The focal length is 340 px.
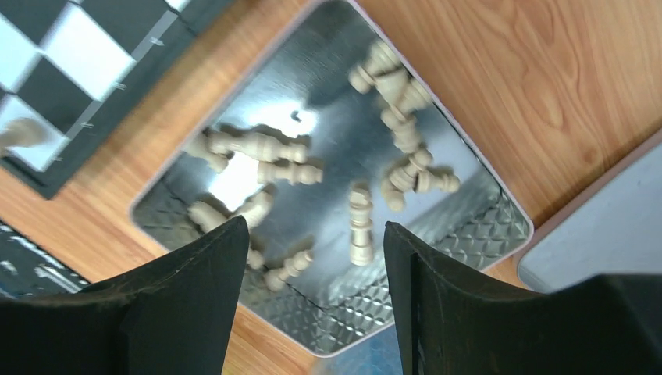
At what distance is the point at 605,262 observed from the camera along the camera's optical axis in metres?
0.244

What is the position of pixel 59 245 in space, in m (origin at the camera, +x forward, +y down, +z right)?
(0.268, 0.049, -0.217)

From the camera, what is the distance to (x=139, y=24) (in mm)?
170

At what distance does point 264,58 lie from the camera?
7.13 inches

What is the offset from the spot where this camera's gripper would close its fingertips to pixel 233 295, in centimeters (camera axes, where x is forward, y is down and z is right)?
(-2.3, 2.4, -3.0)

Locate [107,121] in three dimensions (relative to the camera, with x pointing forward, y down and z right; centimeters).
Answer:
(19.6, -3.8, -13.0)

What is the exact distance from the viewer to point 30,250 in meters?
0.274

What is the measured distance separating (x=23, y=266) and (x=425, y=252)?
34.3cm

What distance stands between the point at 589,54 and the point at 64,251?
393 millimetres

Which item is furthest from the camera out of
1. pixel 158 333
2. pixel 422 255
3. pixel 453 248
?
pixel 453 248

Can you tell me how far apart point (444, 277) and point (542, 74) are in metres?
0.170

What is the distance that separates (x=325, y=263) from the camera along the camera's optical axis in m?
0.260

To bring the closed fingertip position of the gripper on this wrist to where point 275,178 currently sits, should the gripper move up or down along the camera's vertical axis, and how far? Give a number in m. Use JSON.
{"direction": "up", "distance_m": 0.023}

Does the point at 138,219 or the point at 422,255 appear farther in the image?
the point at 138,219

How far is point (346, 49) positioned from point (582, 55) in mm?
133

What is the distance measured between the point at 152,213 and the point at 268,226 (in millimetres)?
77

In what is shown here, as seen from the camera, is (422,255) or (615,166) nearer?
(422,255)

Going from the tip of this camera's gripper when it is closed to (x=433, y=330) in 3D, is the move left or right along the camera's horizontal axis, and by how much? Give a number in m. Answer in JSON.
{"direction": "right", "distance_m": 0.031}

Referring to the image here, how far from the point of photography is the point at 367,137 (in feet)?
0.693

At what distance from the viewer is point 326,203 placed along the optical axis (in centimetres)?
23.5

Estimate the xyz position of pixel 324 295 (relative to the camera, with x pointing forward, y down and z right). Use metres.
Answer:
(0.276, 0.091, -0.003)

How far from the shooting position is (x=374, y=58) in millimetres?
176

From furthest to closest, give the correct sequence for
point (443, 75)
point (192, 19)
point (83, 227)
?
point (83, 227) → point (443, 75) → point (192, 19)

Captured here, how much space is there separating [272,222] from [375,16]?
0.149 meters

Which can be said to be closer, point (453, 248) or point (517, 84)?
point (517, 84)

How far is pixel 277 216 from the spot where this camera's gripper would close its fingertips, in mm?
97

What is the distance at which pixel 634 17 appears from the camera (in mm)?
176
